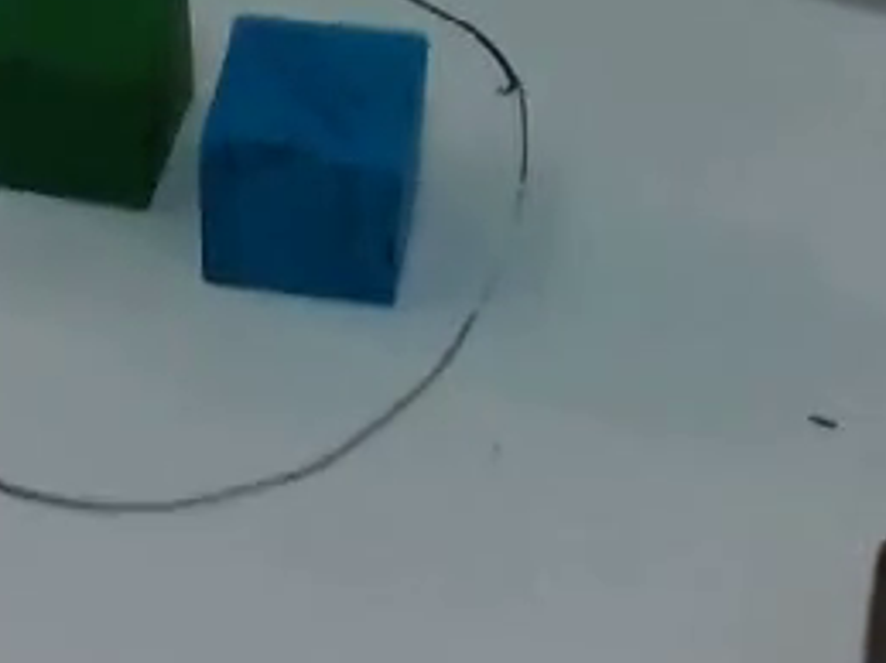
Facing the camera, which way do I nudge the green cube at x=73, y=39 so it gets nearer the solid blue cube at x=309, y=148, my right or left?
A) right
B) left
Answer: B)
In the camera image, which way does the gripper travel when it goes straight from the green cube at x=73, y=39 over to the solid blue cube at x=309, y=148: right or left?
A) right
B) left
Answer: A)
